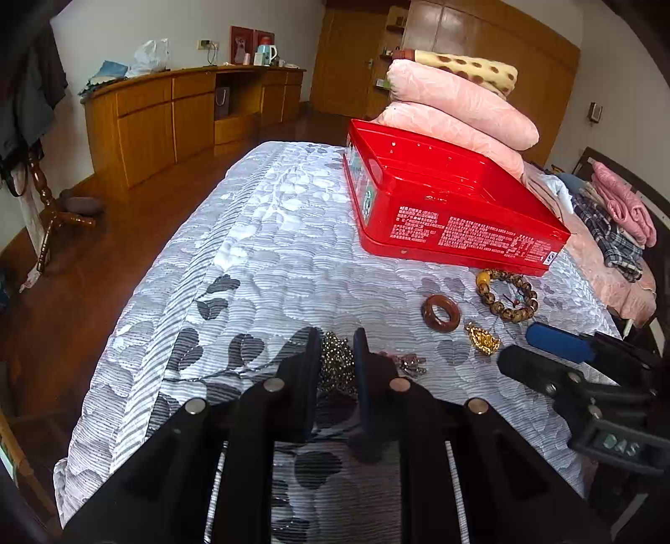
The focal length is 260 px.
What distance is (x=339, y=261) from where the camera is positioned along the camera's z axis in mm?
196

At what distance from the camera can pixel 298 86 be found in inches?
86.31

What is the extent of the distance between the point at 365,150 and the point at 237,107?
220.5cm

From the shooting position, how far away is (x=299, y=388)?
0.258 ft

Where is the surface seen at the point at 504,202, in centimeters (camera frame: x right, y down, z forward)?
(25.7, -11.2, 32.4)

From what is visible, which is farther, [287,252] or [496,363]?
[287,252]

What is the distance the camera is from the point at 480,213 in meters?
0.18

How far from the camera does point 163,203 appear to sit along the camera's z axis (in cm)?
106.2

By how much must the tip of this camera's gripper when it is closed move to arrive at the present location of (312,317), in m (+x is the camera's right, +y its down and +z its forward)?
(-0.014, -0.009, 0.023)

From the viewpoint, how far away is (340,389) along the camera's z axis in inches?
4.71

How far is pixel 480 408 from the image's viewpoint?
6.4 cm

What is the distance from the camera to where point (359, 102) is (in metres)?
3.20

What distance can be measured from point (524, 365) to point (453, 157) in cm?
36.2

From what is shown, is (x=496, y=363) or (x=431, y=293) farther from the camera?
(x=431, y=293)

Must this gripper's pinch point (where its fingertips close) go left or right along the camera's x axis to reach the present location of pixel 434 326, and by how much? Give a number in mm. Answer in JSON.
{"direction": "right", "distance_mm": 64}

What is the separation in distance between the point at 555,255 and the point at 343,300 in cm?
25.8

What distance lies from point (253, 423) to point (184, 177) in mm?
1607

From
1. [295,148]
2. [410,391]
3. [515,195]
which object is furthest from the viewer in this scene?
[295,148]

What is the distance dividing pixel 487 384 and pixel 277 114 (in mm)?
2661

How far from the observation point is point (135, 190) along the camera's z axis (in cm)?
104.5

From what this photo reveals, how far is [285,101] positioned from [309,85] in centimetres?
160.1

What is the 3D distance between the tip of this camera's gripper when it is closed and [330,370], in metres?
0.02

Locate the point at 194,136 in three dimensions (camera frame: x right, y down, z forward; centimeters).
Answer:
(-91.4, -88.8, 128.8)

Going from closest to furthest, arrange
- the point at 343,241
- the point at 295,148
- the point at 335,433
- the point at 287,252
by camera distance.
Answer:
the point at 335,433 → the point at 287,252 → the point at 343,241 → the point at 295,148

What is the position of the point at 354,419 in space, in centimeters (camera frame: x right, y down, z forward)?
(0.8, 7.0, 11.1)

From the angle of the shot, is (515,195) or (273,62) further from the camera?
(273,62)

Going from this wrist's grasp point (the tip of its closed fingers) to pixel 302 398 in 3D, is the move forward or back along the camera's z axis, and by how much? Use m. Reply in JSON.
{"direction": "back", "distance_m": 0.057}
